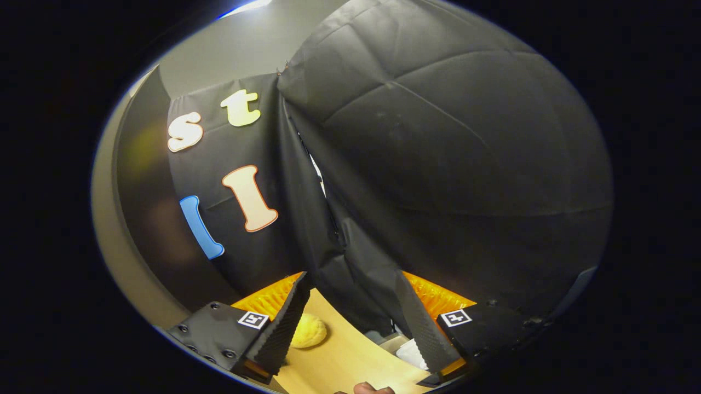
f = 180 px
Question: Say the depth of pixel column 484, row 168.
1: 0.265 m
2: 0.155 m
Answer: 1

Question: depth from camera for pixel column 343, row 193
1: 1.201 m
2: 0.755 m
Answer: 2

Question: Estimate the distance between the camera and pixel column 349, row 292.
1: 0.582 m
2: 0.865 m
Answer: 2

Question: Please tell me the depth of pixel column 250, row 127 as seen from the camera.
1: 2.851 m
2: 1.404 m
3: 0.692 m
4: 5.786 m
Answer: 3

Question: Given 2 m, is pixel column 264, row 184 nearer the camera than that?
1: No
2: Yes
Answer: 2

Question: What's the z-distance of pixel column 334, row 206 from the camera?
1: 1.508 m
2: 0.863 m
Answer: 2

Question: Estimate the distance between the camera and pixel column 480, row 197.
1: 0.105 m
2: 0.149 m
3: 0.212 m
4: 0.301 m
Answer: 4

Question: What distance separates pixel column 484, row 168 from pixel column 480, row 197?
1: 0.127 m
2: 0.074 m
Answer: 2

